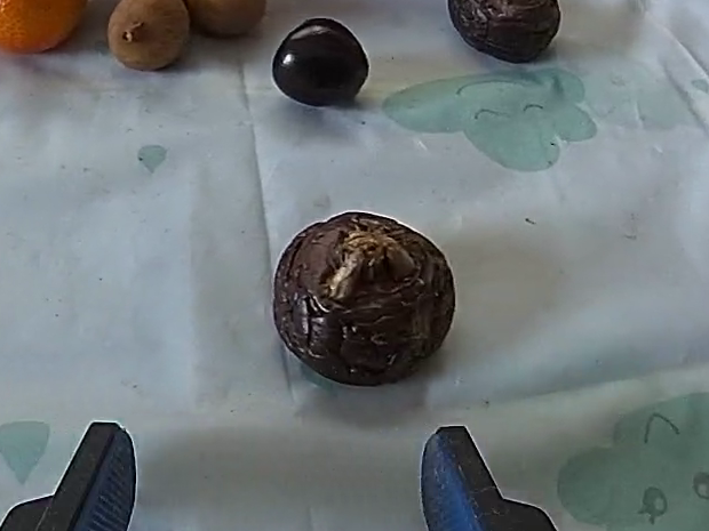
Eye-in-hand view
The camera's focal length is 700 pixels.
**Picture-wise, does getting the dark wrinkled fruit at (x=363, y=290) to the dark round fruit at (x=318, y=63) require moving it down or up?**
up

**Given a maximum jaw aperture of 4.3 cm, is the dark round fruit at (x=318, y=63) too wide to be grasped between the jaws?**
no

